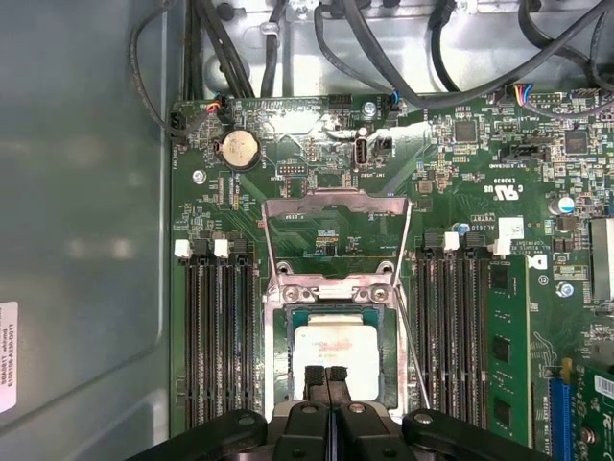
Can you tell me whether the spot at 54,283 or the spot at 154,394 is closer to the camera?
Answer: That's the spot at 54,283.
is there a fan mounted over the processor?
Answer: no, it's uncovered
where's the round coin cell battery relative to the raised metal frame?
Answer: The battery is on the green board, above and to the left of the raised metal frame.
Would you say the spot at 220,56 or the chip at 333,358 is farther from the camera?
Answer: The spot at 220,56 is further away.
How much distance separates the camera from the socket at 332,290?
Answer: I'd say 19.9 cm.
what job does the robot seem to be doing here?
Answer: installing or removing a server CPU
